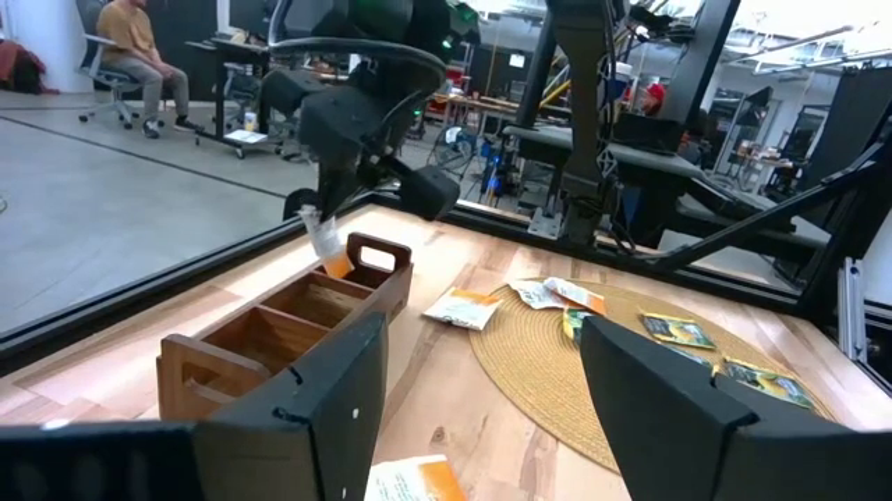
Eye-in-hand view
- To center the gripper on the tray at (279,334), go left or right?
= left
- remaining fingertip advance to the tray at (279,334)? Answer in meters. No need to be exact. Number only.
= 0.23
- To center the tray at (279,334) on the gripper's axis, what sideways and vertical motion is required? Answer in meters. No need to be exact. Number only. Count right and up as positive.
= -0.15, -0.13
